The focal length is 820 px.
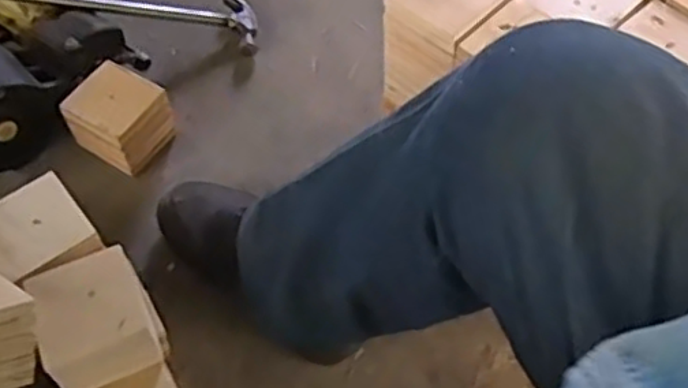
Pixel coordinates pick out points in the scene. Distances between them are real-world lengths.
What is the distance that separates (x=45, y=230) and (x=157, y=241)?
194mm

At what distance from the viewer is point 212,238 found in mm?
902

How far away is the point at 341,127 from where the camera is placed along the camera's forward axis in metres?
1.030

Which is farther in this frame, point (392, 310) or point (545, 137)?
point (392, 310)

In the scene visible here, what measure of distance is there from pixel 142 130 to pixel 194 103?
0.121m

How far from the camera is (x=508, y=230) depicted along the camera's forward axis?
1.494 ft

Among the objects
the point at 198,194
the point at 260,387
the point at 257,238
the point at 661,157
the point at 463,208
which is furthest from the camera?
the point at 198,194

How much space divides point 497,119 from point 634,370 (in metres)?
0.165

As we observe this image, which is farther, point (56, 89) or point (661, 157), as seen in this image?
point (56, 89)

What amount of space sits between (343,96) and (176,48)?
0.240 m

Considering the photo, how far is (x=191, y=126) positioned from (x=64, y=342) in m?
0.399

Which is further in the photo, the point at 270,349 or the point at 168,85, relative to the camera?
the point at 168,85

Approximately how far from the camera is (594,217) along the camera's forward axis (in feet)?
1.338

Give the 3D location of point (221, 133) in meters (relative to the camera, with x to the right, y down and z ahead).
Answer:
(-0.154, -0.077, 1.030)

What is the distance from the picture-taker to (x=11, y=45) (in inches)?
41.24

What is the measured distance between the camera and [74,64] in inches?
40.15

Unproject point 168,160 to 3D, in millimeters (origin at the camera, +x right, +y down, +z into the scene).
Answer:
(-220, -42, 1023)

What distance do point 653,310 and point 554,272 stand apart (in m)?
0.055

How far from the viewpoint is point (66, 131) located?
100.4 centimetres

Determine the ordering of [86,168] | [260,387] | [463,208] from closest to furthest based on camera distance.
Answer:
1. [463,208]
2. [260,387]
3. [86,168]

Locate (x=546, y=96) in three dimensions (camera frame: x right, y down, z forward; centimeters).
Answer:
(10.6, -5.1, 42.7)

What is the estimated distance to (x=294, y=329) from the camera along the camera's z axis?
30.82 inches

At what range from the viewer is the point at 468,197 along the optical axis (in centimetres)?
48.4
